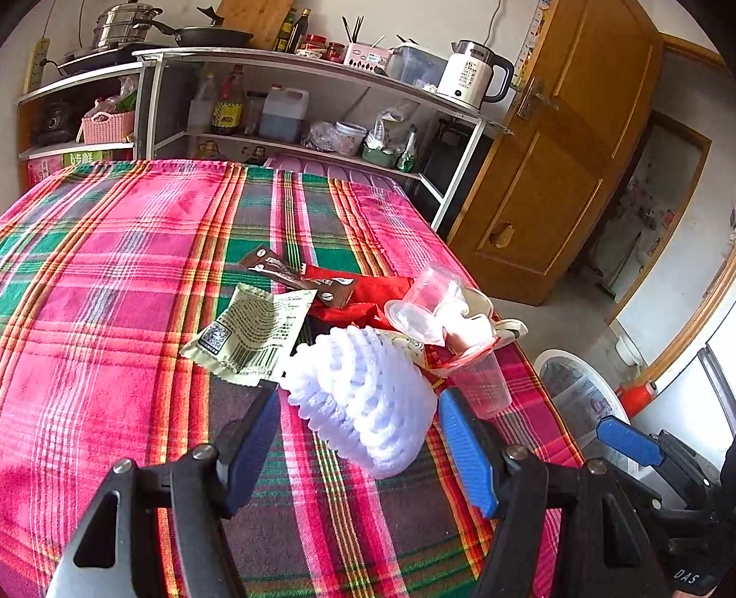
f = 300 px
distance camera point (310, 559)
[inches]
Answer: 3.3 in
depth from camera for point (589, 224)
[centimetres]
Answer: 114.2 cm
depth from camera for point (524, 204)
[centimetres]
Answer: 103.1 cm
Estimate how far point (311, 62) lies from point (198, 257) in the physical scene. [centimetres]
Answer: 68.5 cm
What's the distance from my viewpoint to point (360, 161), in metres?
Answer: 1.032 m
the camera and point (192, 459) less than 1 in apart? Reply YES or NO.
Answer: NO
